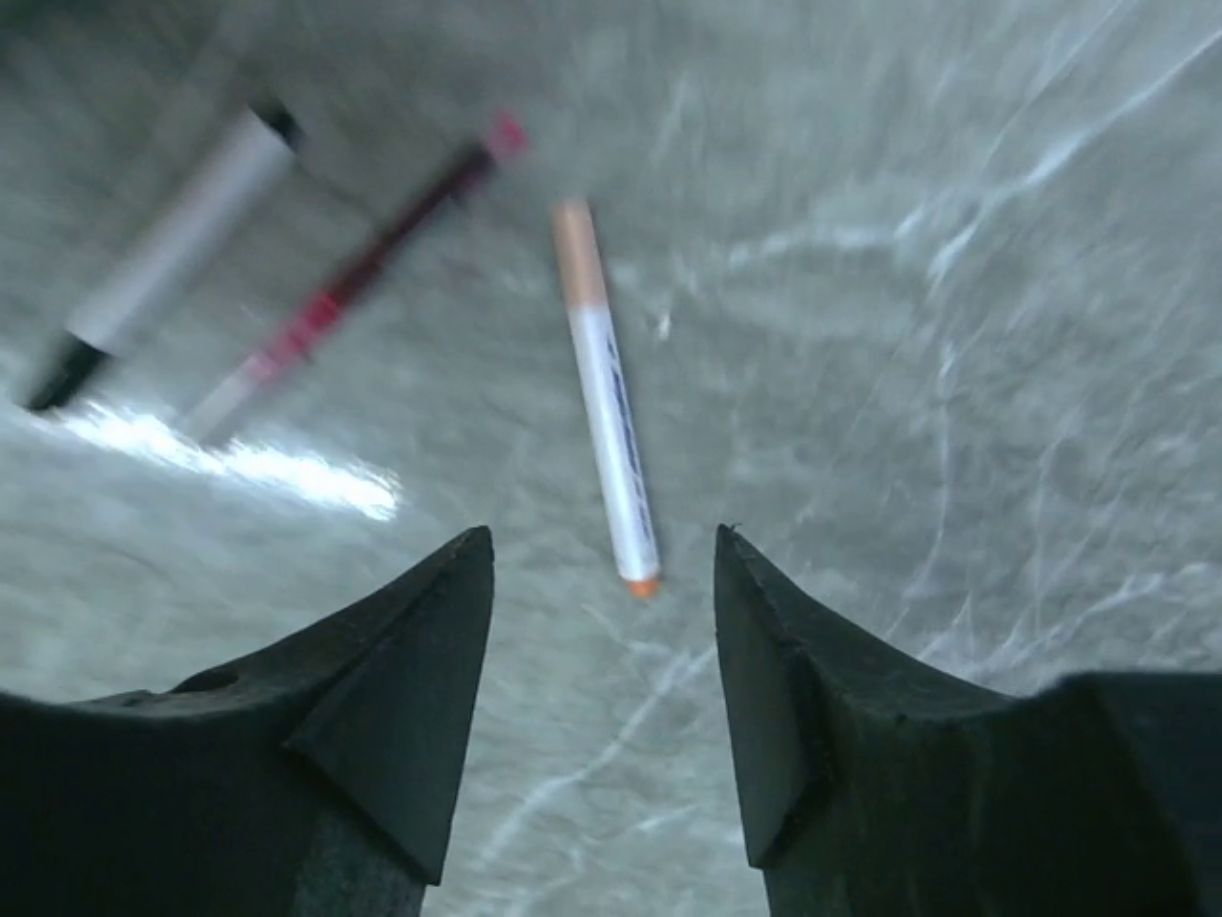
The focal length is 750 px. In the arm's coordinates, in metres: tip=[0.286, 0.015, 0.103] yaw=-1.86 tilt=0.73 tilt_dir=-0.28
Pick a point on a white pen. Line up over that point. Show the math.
White pen: at (608, 392)
Spot straight below the gripper: (613, 470)
Error right in the image ≈ -0.002 m
Error up in the image ≈ 0.024 m
Image right, in the arm's axes = (cos(yaw), sin(yaw)) = (cos(-1.86), sin(-1.86)) = (-0.285, -0.958)
Image up, in the arm's axes = (-sin(yaw), cos(yaw)) = (0.958, -0.285)
Move = error right × image right + error up × image up = -0.002 × (-0.285, -0.958) + 0.024 × (0.958, -0.285) = (0.024, -0.005) m
Goal = tip + move = (0.286, 0.015) + (0.024, -0.005) = (0.310, 0.010) m
Distance to move = √(0.024² + (-0.005)²) = 0.025 m
Lined up to begin with (within 0.02 m)? 0.025 ≥ 0.02, so no
